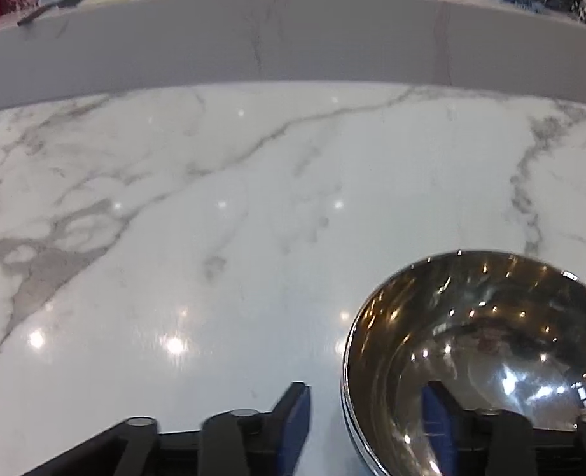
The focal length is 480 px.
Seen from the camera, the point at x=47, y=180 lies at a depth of 378 mm.
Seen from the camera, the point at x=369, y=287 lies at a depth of 278 mm.
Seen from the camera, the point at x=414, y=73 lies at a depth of 1354 mm.
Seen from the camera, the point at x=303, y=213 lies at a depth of 330 mm.
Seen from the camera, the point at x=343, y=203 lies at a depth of 338 mm.
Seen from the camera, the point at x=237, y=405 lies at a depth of 223 mm.
